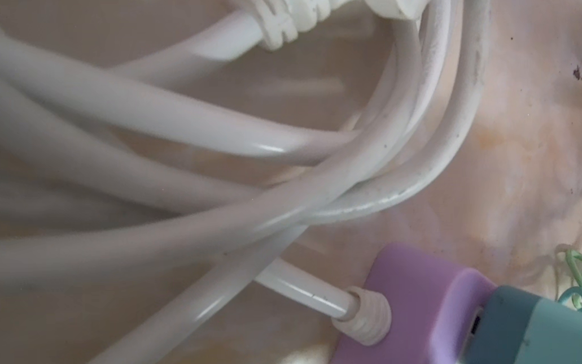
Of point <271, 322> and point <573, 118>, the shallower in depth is point <271, 322>.
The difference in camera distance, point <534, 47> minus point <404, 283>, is 0.044 metres.
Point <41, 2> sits 0.077 metres from the camera.
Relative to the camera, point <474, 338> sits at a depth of 0.093 metres.
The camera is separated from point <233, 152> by 0.070 metres.
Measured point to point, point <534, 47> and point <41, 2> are 0.166 metres apart.
